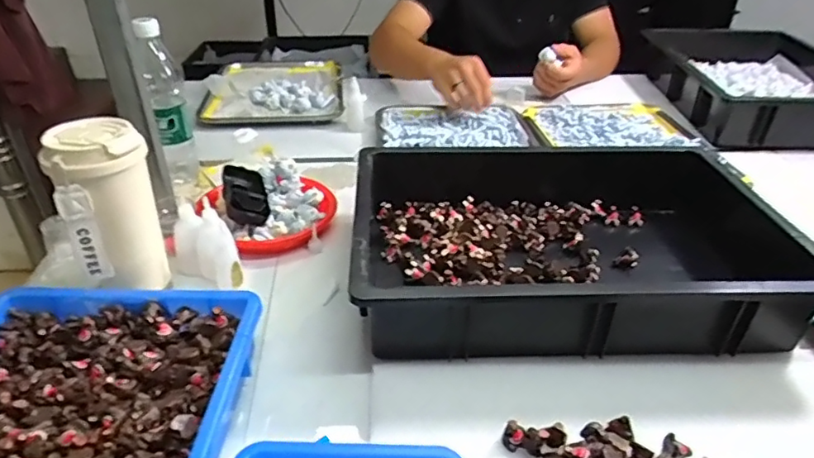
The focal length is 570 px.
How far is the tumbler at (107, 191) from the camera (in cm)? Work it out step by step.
Edges: (88, 118), (120, 288)
True span ≈ 17.4 cm
Span in pixels = √((120 - 88)² + (288 - 118)²) = 173 px
Distance from the camera = focal length · true span / span in pixels = 570 · 17.4 / 173 = 57.3 cm
